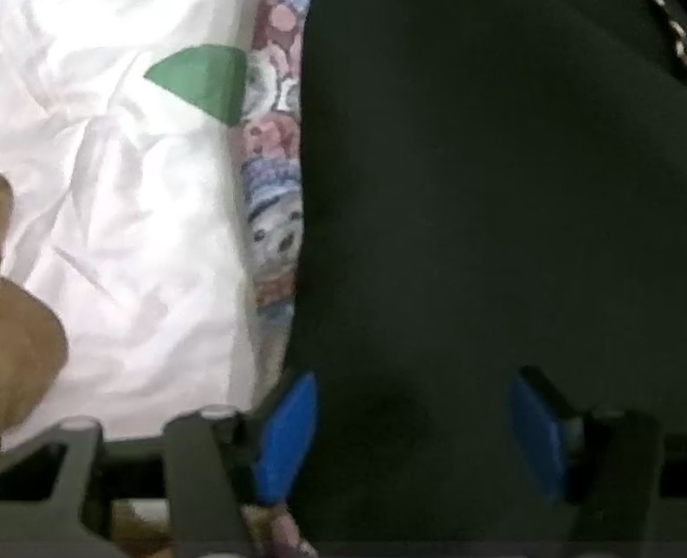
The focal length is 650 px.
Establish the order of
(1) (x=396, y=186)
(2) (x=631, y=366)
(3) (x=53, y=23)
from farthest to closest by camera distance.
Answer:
(3) (x=53, y=23)
(1) (x=396, y=186)
(2) (x=631, y=366)

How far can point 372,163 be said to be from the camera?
0.739 ft

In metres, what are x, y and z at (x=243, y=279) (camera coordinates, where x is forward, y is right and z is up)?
(0.219, -0.034, 0.000)

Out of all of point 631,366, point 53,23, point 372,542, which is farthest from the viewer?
point 53,23

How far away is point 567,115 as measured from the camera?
234mm

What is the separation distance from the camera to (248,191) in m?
0.222

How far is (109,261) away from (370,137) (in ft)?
0.339

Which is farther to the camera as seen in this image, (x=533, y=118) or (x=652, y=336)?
(x=533, y=118)

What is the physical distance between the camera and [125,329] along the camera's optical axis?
20.5 centimetres

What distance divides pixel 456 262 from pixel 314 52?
103 mm

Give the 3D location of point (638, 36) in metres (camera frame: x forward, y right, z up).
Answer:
(0.256, 0.133, 0.110)

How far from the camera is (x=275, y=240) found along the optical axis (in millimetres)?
216

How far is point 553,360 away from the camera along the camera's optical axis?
19.7 cm

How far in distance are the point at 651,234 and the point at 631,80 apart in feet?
0.238

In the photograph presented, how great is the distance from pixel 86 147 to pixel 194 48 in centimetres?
6.6

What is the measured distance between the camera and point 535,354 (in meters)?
0.198

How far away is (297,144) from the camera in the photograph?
0.225 metres

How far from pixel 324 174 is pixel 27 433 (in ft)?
0.439

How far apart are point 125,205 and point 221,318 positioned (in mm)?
58

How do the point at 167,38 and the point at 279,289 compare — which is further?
the point at 167,38

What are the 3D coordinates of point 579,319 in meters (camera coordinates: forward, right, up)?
(0.202, 0.077, -0.014)

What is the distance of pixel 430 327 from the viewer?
0.659ft

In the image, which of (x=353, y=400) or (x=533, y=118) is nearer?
(x=353, y=400)
